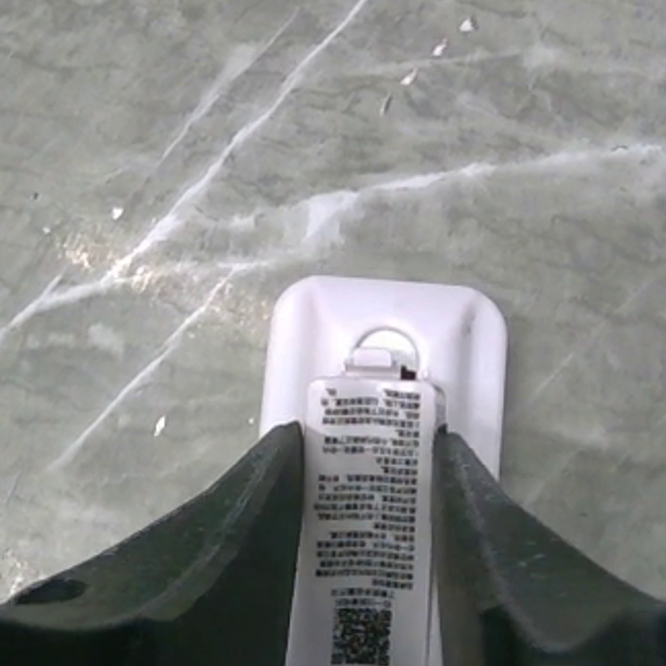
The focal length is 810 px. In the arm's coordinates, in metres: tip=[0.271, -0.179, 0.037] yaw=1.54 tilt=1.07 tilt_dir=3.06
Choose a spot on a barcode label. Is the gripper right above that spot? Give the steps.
Barcode label: pixel (366, 539)
Going straight down, the gripper lands at: (369, 450)
Gap right in the image ≈ -0.001 m
Gap up in the image ≈ -0.016 m
Image right, in the arm's axes = (cos(yaw), sin(yaw)) = (cos(1.54), sin(1.54)) = (0.031, 1.000)
Image up, in the arm's axes = (-sin(yaw), cos(yaw)) = (-1.000, 0.031)
Move = gap right × image right + gap up × image up = -0.001 × (0.031, 1.000) + (-0.016) × (-1.000, 0.031) = (0.016, -0.001) m
Goal = tip + move = (0.271, -0.179) + (0.016, -0.001) = (0.287, -0.180) m
Distance to move = √(0.016² + (-0.001)²) = 0.016 m
Lined up (within 0.02 m)? 0.016 < 0.02, so yes
